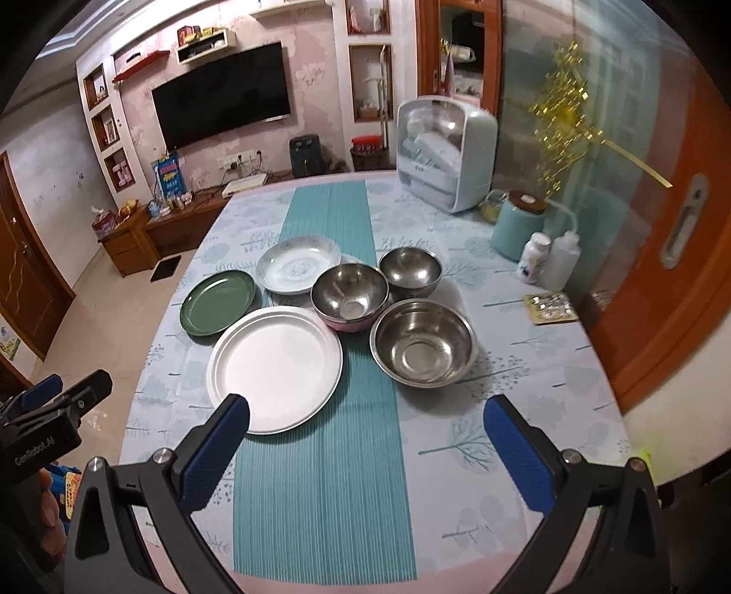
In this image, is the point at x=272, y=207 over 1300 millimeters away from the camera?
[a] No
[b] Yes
a
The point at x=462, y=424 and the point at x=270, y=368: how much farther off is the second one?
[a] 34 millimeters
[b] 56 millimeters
b
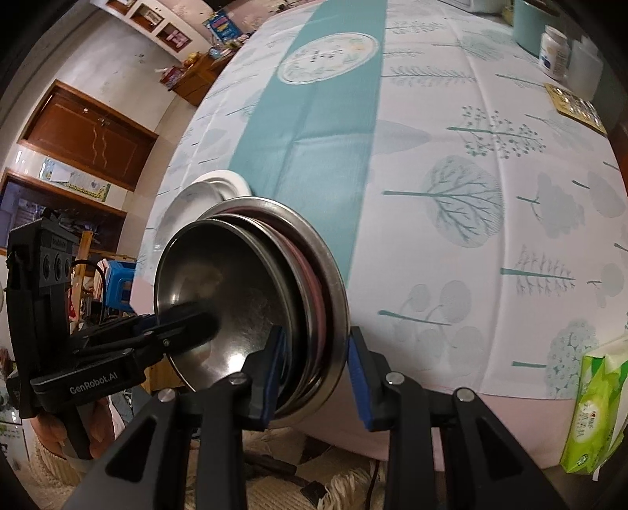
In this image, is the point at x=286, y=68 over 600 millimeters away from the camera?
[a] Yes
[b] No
b
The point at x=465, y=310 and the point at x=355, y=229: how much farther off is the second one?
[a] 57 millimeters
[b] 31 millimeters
a
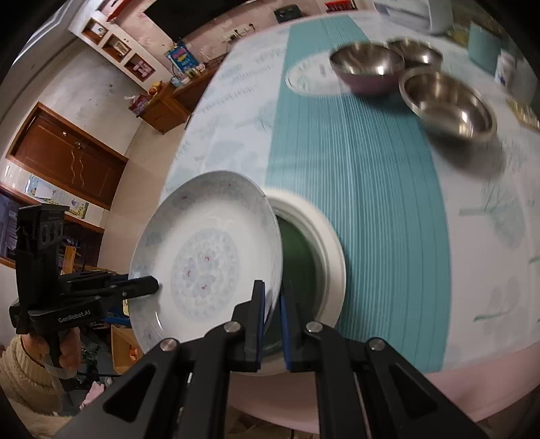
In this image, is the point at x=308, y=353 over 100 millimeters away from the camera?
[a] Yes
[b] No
b
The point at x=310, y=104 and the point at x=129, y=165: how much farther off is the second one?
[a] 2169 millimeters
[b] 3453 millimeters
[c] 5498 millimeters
a
